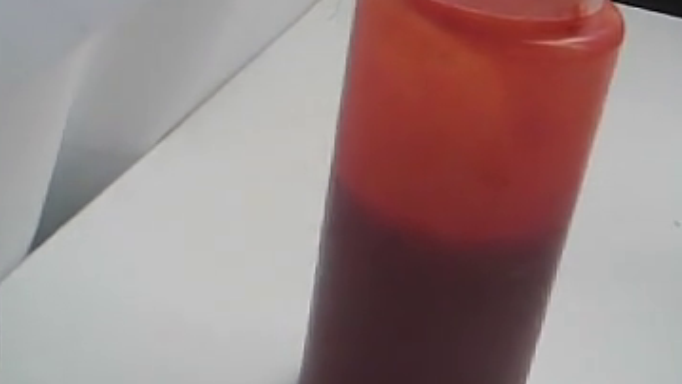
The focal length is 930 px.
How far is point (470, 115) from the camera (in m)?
0.220
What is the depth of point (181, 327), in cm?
33.3
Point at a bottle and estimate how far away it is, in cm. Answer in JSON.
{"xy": [462, 223], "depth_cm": 23.3}
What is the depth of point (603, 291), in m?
0.386
